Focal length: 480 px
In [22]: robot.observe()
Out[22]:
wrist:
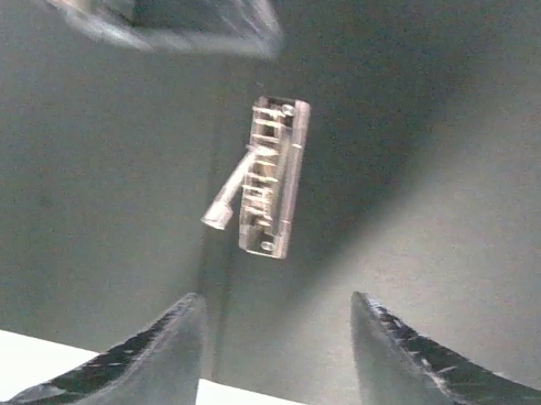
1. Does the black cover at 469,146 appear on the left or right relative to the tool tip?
Right
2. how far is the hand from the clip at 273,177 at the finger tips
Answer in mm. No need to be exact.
167 mm
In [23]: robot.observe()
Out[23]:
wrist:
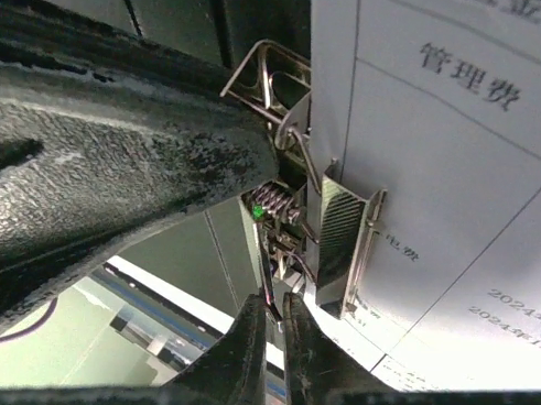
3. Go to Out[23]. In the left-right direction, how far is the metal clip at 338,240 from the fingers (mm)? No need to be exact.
Right 13 mm
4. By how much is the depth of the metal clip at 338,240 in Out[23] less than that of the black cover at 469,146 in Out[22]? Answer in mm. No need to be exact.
181 mm
